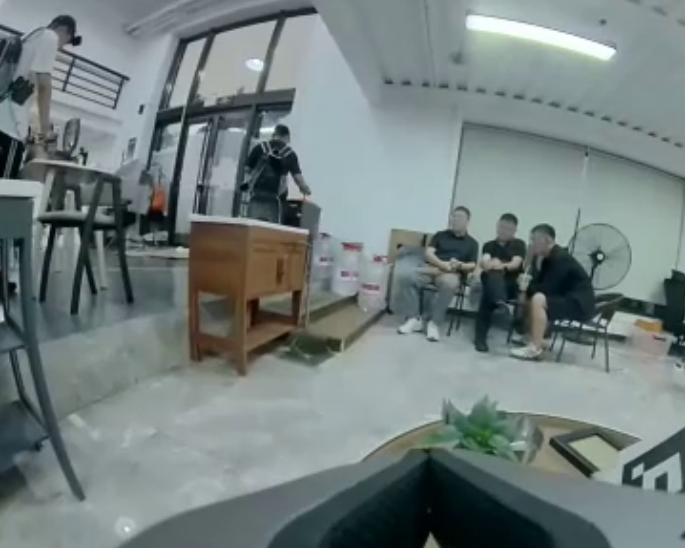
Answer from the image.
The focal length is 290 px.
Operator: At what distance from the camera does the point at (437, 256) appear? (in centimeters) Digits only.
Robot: 261.1
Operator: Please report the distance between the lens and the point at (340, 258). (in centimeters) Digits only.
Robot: 297.3
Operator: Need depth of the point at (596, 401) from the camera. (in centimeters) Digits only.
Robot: 116.9
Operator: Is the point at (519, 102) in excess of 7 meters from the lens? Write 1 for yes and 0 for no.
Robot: 0
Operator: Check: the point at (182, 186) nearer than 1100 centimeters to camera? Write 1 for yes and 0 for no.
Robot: 1
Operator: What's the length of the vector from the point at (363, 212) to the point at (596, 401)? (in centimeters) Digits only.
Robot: 325.2
